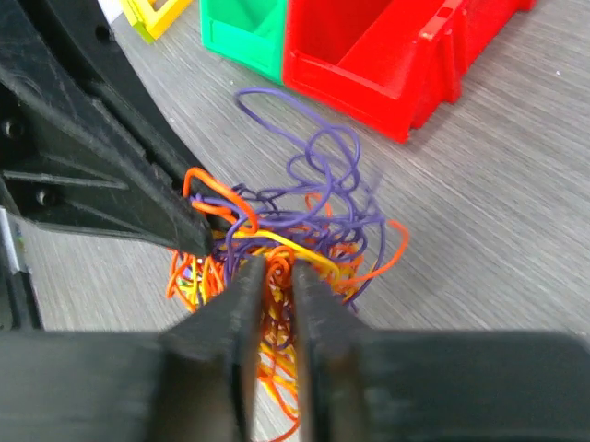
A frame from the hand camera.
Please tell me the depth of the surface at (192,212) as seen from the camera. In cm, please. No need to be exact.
14 centimeters

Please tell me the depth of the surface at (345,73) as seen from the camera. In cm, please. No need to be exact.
28 centimeters

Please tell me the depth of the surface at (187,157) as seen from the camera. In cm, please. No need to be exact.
14 centimeters

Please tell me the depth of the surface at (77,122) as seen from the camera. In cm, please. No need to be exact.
12 centimeters

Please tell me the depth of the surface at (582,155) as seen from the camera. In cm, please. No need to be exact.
24 centimeters

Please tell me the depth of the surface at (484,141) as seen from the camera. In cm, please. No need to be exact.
27 centimeters

